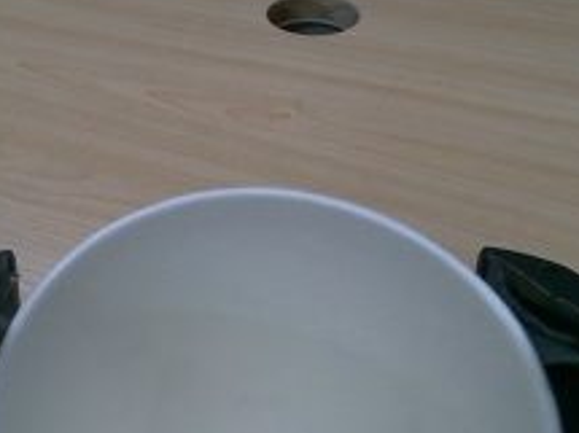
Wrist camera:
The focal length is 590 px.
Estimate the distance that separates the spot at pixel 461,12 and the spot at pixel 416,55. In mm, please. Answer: 54
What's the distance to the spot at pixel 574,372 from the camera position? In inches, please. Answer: 2.9
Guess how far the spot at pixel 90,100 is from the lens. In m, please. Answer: 0.260
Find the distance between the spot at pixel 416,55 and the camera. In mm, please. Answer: 300
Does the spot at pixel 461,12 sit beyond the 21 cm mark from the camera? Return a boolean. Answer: True
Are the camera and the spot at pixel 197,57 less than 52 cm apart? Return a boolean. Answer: True
